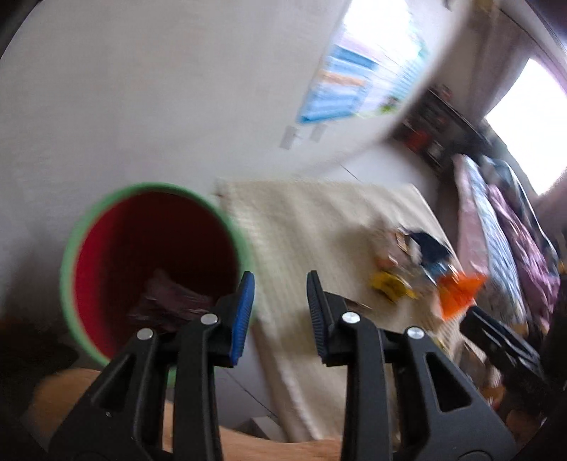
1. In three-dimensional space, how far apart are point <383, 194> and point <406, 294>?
265 mm
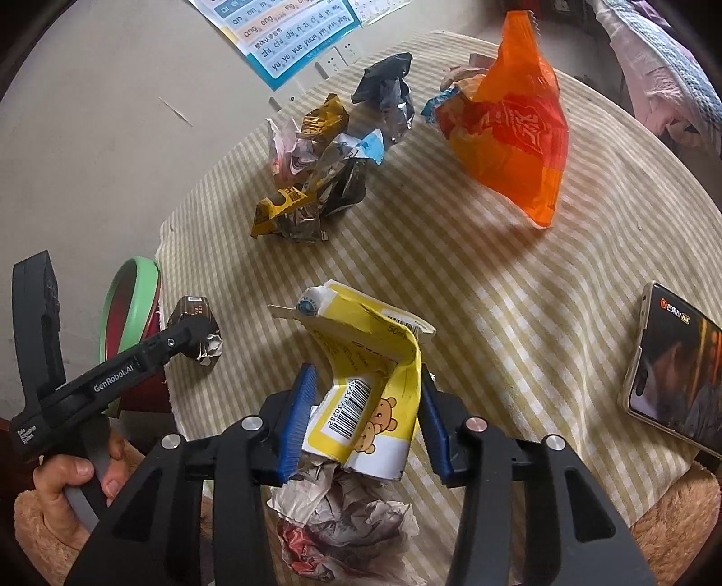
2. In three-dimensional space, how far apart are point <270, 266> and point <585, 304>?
216 mm
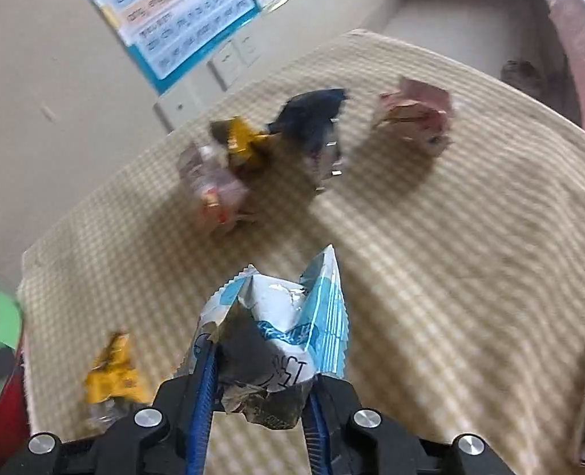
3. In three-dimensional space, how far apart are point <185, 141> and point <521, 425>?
385 mm
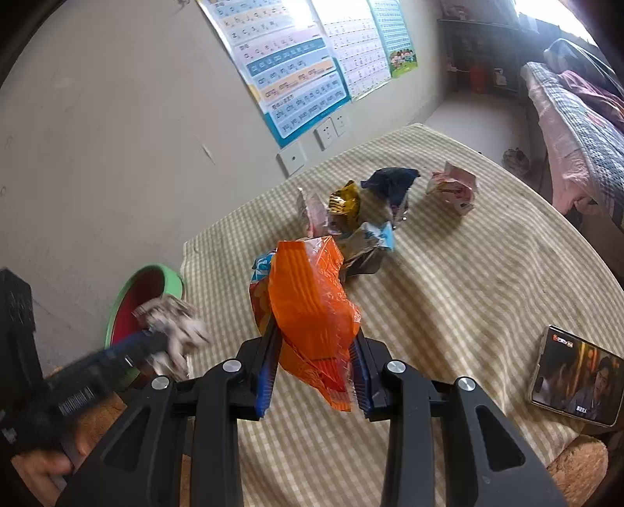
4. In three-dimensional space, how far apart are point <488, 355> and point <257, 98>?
725 mm
